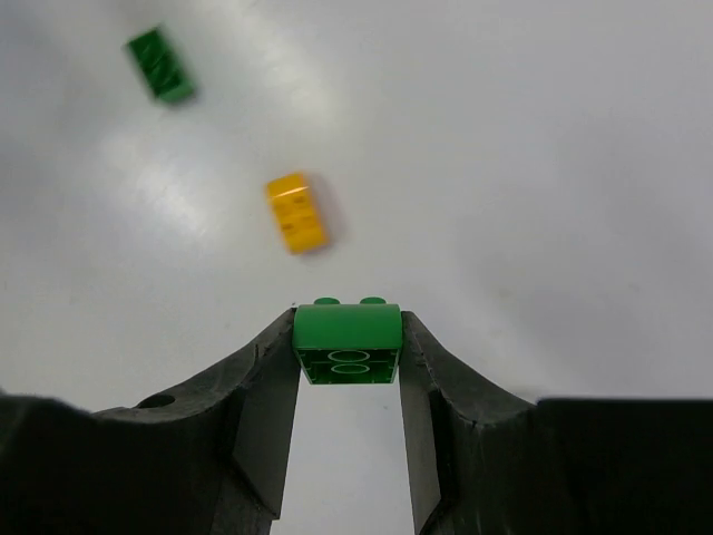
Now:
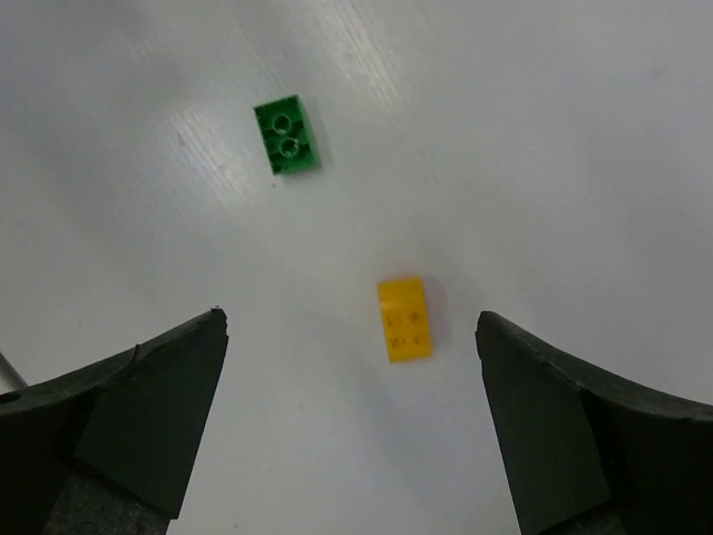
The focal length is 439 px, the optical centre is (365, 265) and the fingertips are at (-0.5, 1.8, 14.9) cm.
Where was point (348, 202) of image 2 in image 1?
[228, 119]
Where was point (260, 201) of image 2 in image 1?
[147, 124]
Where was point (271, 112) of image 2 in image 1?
[142, 46]
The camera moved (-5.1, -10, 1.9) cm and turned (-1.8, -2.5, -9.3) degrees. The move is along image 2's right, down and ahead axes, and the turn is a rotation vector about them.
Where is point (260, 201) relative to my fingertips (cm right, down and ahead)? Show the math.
In image 1: (147, 124)
Lens distortion: small
Corrected for the turn = (147, 124) rotated by (1.8, 2.5, 9.3) degrees = (194, 80)
Shift in y = 80 - 201 = -121 px
Pixels from centre = 80 - 265 = -185 px
Depth = (focal length * move down - pixels from centre * move ahead) / shift = (439 * (-10) - (-185) * 1.9) / (-121) = (-4390 - (-351.5)) / (-121) = -4038.5 / (-121) = 33.4 cm
Right of the camera = (x - centre x) * depth / focal length = (260 - 365) * 33.4 / 439 = -8.0 cm
Down from the camera = (y - centre y) * depth / focal length = (201 - 265) * 33.4 / 439 = -4.9 cm
From the fingertips = (right, down, depth) - fingertips = (-8.0, -4.9, 33.4) - (-0.5, 1.8, 14.9) = (-7.5, -6.7, 18.5) cm
Between the fingers? no
